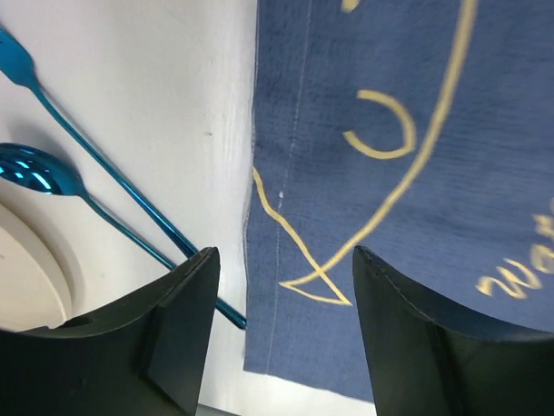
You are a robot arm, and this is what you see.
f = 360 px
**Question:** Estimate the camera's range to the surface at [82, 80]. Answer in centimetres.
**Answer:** 19.9 cm

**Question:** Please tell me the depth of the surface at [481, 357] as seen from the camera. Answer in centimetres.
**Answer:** 5.0 cm

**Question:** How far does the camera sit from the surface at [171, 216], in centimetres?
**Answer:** 23.7 cm

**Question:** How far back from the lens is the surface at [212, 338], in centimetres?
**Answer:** 30.3 cm

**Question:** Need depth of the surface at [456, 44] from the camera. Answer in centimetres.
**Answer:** 14.3 cm

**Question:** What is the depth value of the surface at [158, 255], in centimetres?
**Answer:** 26.0 cm

